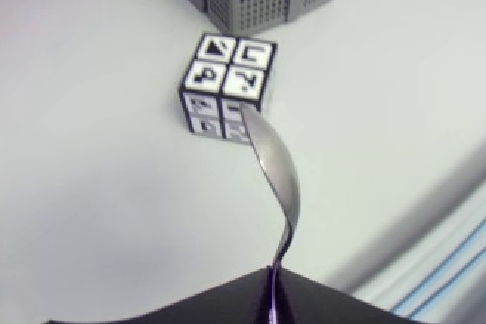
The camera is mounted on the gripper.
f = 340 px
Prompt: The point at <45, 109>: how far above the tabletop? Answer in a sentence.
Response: It's 0 mm up.

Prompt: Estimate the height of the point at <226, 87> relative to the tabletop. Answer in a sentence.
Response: Its height is 60 mm.

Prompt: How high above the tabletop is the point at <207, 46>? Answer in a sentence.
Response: Its height is 60 mm.

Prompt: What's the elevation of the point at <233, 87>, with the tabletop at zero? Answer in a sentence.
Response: It's 60 mm up.

